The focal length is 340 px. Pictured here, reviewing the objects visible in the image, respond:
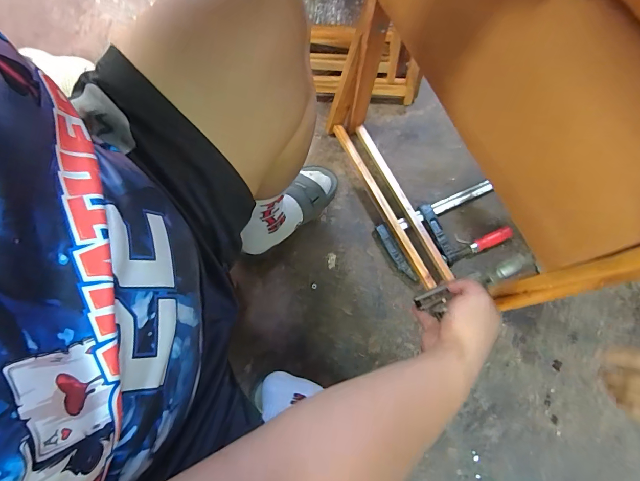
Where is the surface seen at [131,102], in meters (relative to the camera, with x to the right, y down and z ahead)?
(-0.179, -0.131, 0.320)

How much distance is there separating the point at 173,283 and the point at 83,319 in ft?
0.26

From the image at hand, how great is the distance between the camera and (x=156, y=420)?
0.25 metres

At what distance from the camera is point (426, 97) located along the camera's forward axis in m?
0.88

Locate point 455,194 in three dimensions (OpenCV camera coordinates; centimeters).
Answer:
(32.3, -10.9, 80.5)

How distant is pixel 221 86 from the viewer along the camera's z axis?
0.33m

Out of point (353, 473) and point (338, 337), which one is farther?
point (338, 337)

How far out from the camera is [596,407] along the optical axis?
2.267 feet

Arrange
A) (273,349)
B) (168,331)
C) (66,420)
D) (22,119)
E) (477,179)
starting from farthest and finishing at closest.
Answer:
(477,179)
(273,349)
(168,331)
(22,119)
(66,420)

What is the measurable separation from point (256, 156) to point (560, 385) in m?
0.78

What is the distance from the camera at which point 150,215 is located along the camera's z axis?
0.899 ft

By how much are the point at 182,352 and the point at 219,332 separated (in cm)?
13.6

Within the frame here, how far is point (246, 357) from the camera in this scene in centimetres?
69.8

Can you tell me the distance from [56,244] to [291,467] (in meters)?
0.23

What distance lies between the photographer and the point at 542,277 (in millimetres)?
448

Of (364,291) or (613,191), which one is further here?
(364,291)

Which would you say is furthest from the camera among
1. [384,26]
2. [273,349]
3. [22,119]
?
[273,349]

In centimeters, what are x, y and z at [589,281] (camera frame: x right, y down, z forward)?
(30.6, 4.6, 38.2)

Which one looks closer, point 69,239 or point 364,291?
point 69,239

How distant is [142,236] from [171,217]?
0.150 feet

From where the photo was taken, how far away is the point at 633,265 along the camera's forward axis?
0.32 m

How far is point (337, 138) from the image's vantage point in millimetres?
825

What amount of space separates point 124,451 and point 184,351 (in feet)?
0.24
